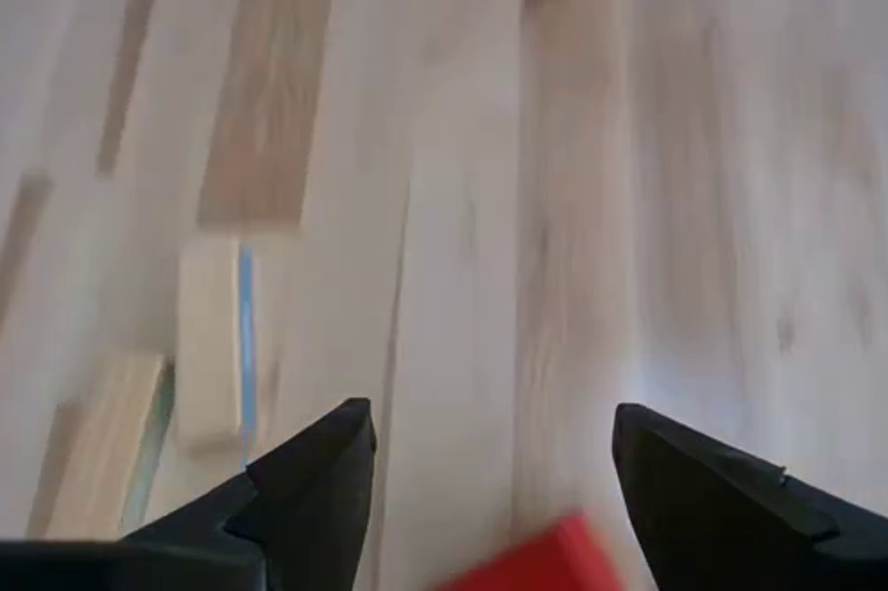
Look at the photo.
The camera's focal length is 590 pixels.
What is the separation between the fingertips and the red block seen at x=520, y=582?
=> Distance is 8.4 cm.
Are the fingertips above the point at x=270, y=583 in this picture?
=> Yes.
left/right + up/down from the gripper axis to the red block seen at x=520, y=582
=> Go 0.9 cm to the right and 7.4 cm down.
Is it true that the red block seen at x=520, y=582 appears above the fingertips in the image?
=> No.
